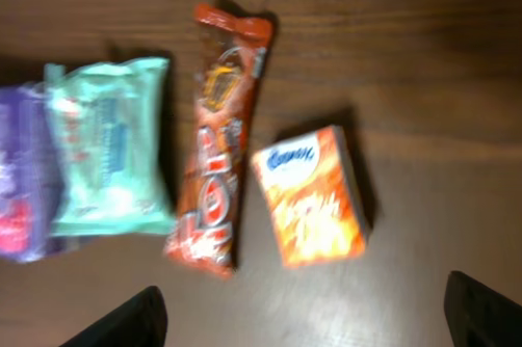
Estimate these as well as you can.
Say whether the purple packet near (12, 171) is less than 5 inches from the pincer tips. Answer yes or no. No
